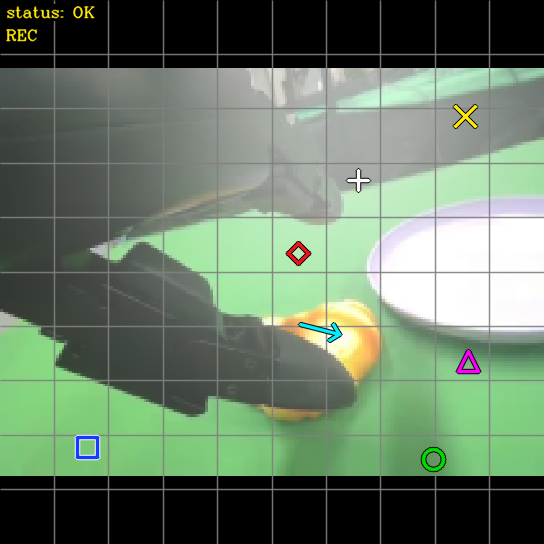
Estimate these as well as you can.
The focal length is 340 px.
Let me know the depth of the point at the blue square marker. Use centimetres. 24.8cm
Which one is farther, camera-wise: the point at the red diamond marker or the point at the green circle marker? The point at the red diamond marker
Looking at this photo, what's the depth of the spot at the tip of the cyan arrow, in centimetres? 20.4cm
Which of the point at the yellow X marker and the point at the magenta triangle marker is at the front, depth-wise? The point at the magenta triangle marker
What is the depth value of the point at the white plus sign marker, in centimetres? 91.6cm
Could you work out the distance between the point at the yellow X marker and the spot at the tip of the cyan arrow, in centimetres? 82.1cm
